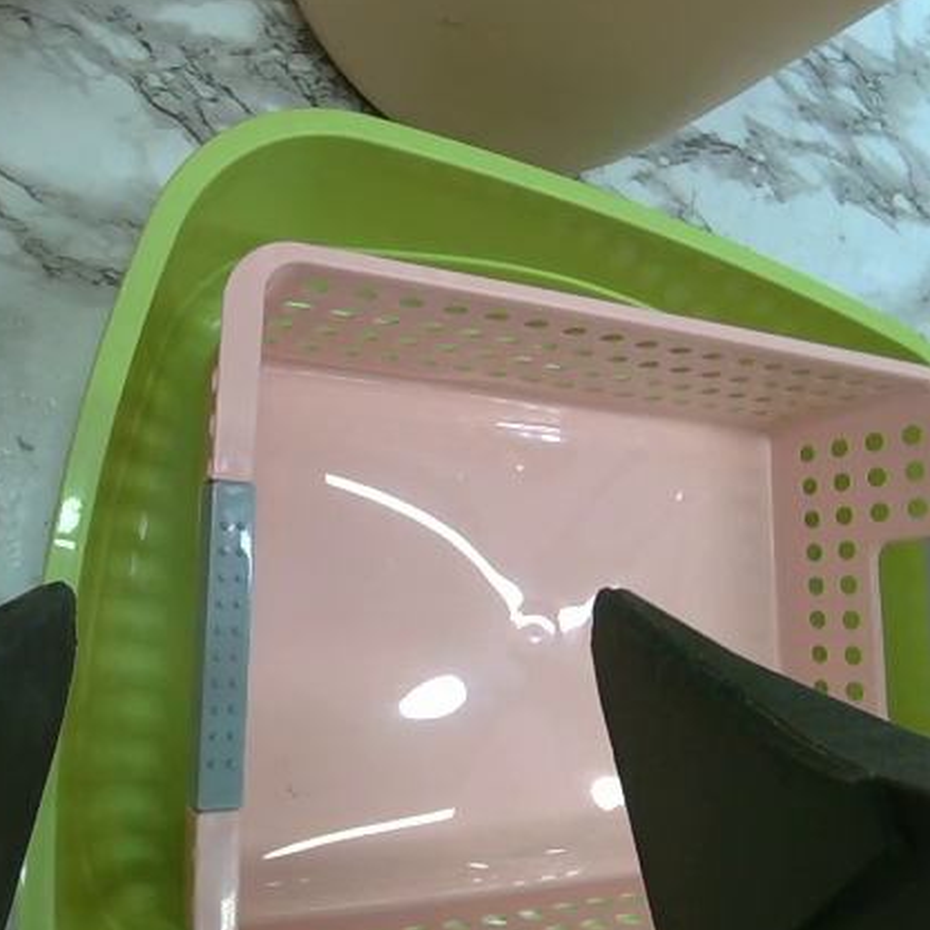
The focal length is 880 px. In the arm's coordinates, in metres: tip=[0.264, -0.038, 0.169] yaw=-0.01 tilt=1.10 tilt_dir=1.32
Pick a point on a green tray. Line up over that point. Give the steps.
Green tray: at (335, 179)
Going straight down, the gripper lands at: (222, 619)
Offset right in the image ≈ 0.036 m
Offset up in the image ≈ 0.131 m
Image right, in the arm's axes = (cos(yaw), sin(yaw)) = (cos(-0.01), sin(-0.01)) = (1.000, -0.010)
Image up, in the arm's axes = (-sin(yaw), cos(yaw)) = (0.010, 1.000)
Move = offset right × image right + offset up × image up = 0.036 × (1.000, -0.010) + 0.131 × (0.010, 1.000) = (0.037, 0.131) m
Goal = tip + move = (0.264, -0.038) + (0.037, 0.131) = (0.301, 0.093) m
Distance to move = √(0.037² + 0.131²) = 0.136 m
Lined up before the move (within 0.02 m)? 0.136 ≥ 0.02, so no
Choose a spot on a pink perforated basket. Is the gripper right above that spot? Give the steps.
Pink perforated basket: at (465, 451)
Going straight down, the gripper lands at: (222, 619)
Offset right in the image ≈ 0.117 m
Offset up in the image ≈ 0.069 m
Image right, in the arm's axes = (cos(yaw), sin(yaw)) = (cos(-0.01), sin(-0.01)) = (1.000, -0.010)
Image up, in the arm's axes = (-sin(yaw), cos(yaw)) = (0.010, 1.000)
Move = offset right × image right + offset up × image up = 0.117 × (1.000, -0.010) + 0.069 × (0.010, 1.000) = (0.118, 0.068) m
Goal = tip + move = (0.264, -0.038) + (0.118, 0.068) = (0.382, 0.030) m
Distance to move = √(0.118² + 0.068²) = 0.136 m
Lined up (within 0.02 m)? 0.136 ≥ 0.02, so no
